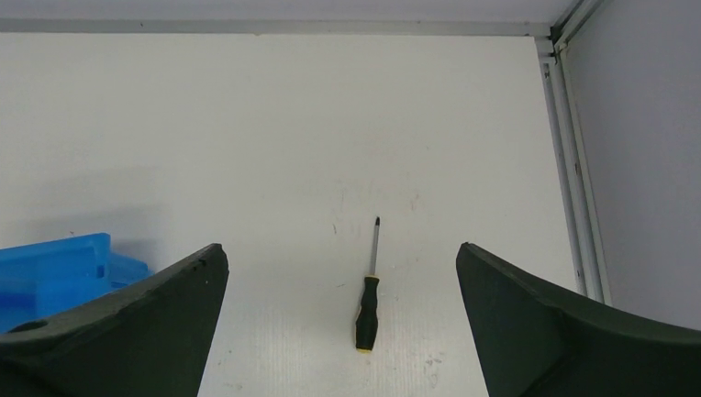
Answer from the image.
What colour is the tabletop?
The tabletop is white.

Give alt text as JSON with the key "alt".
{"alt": "Wrist camera view of a screwdriver on a white table, with a blue container partly visible at the left"}

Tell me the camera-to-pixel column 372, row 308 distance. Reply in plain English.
It's 44.0 centimeters away.

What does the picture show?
A screwdriver lies on a white surface between two dark gripper fingers, with part of a blue plastic container at the left edge.

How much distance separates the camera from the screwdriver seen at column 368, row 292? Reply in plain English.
The depth is 45.1 centimeters.

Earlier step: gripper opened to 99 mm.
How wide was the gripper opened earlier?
99 mm

